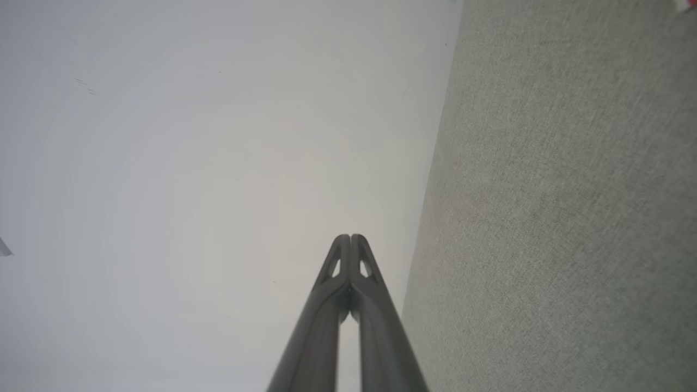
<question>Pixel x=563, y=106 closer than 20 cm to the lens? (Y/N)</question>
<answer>Y</answer>
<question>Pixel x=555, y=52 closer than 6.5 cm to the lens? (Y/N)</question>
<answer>N</answer>
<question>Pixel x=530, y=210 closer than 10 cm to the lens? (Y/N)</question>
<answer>N</answer>
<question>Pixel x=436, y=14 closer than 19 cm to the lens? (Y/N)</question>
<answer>N</answer>
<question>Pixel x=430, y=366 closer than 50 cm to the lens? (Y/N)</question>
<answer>Y</answer>
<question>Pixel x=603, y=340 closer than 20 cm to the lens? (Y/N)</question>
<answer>Y</answer>
